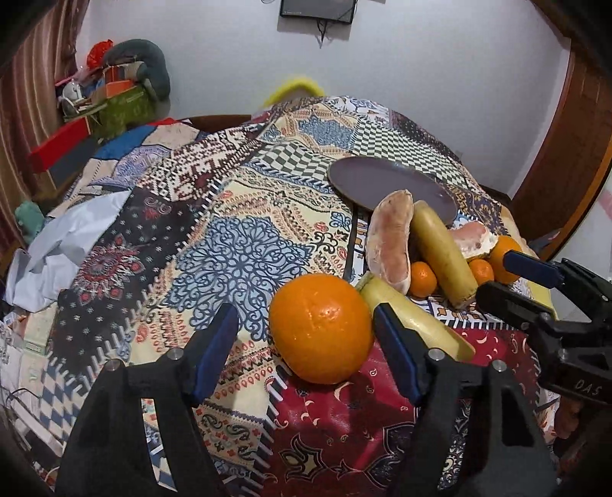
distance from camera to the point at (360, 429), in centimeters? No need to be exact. 11
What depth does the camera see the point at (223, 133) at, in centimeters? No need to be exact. 36
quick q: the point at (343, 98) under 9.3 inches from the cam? No.
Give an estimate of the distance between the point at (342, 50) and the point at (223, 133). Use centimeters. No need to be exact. 120
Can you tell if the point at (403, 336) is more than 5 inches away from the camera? No.
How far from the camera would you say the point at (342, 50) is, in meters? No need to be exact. 1.01
